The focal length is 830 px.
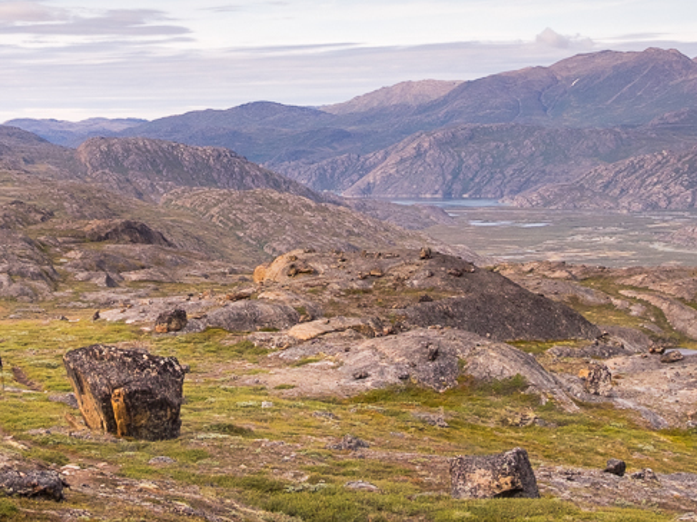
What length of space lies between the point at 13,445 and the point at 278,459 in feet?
46.2

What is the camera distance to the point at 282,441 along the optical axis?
175ft

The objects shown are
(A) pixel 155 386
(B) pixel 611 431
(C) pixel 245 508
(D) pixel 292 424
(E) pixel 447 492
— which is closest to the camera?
(C) pixel 245 508

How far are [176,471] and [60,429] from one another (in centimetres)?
1120

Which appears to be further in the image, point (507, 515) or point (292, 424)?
point (292, 424)

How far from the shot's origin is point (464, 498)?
3982 centimetres

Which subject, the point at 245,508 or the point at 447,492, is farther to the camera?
the point at 447,492

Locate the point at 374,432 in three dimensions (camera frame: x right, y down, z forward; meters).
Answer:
(1.85, 12.43, 61.47)

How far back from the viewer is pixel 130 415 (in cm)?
4910

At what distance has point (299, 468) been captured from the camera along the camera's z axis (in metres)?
45.4

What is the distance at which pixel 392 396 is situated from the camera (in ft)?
265

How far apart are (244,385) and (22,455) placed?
141 feet

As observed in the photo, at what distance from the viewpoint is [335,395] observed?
79258 mm

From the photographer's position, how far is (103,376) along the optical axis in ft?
162

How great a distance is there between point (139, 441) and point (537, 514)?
23215 mm

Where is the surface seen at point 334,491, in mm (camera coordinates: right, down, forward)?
(-684, 10777, 39926)

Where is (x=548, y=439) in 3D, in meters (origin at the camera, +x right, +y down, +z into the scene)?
(16.24, 14.46, 68.85)

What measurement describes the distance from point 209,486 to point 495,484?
44.7 feet

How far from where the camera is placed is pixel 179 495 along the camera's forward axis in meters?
35.4

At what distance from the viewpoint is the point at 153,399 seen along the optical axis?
49.2m

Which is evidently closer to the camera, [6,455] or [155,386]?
[6,455]

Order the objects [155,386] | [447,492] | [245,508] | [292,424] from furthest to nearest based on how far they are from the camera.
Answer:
[292,424]
[155,386]
[447,492]
[245,508]

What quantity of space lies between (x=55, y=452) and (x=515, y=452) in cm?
2285
